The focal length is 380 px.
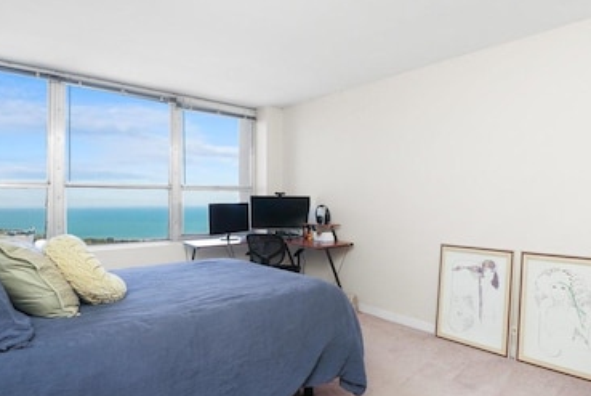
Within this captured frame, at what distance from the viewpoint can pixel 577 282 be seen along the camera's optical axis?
2316mm

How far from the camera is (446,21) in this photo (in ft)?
8.39

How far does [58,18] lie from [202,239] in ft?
8.83

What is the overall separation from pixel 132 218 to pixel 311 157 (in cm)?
219

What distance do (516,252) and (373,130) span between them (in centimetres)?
196

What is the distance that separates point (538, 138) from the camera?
8.49ft

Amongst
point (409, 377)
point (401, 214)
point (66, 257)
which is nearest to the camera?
point (66, 257)

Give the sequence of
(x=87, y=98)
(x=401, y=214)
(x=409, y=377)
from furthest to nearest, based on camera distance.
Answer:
(x=87, y=98)
(x=401, y=214)
(x=409, y=377)

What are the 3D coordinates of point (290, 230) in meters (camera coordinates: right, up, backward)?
(0.00, -0.41, -4.89)

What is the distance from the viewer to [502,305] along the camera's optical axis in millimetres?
2739

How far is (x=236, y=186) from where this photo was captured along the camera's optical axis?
5502mm

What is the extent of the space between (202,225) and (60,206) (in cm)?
144

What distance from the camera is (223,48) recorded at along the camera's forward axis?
341 centimetres

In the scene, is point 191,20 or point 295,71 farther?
point 295,71

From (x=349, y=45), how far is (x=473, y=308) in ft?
7.98

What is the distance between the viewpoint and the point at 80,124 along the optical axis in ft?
14.8

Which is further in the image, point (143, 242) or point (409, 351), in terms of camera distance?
point (143, 242)

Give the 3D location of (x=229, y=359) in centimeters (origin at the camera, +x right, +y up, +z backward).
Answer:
(-28, -77, -188)

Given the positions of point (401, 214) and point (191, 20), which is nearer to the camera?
point (191, 20)

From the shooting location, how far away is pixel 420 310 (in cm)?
345

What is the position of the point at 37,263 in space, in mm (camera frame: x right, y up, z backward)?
(-1096, -296, -1949)

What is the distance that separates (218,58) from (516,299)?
3297mm

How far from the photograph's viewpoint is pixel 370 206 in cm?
408
